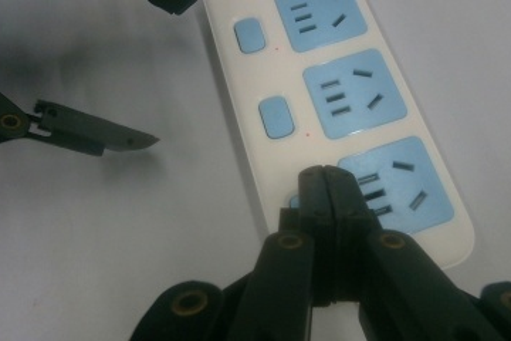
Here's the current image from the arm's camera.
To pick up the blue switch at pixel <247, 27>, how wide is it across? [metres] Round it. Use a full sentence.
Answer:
Side to side, the width of the blue switch at pixel <247, 27> is about 0.01 metres.
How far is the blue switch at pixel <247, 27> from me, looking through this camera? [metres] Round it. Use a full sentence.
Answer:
The blue switch at pixel <247, 27> lies at roughly 0.14 metres from the camera.
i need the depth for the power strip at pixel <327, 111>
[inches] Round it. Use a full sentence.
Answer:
The estimated depth of the power strip at pixel <327, 111> from the camera is 5 inches.
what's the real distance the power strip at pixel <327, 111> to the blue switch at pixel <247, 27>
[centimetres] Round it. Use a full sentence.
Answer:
The actual distance between the power strip at pixel <327, 111> and the blue switch at pixel <247, 27> is close to 5 centimetres.
